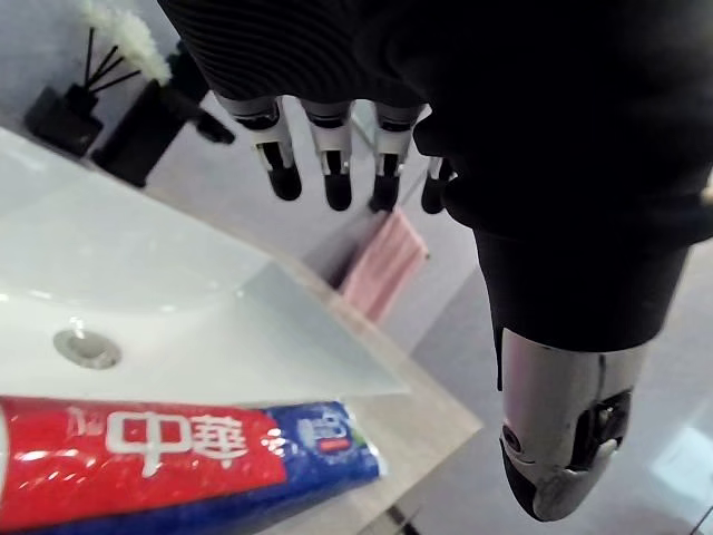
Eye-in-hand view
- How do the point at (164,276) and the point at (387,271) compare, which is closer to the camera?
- the point at (164,276)
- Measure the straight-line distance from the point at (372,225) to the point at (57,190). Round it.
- 23 inches
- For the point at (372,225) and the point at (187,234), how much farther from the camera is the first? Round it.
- 17 inches
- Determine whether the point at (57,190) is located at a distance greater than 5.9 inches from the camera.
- yes
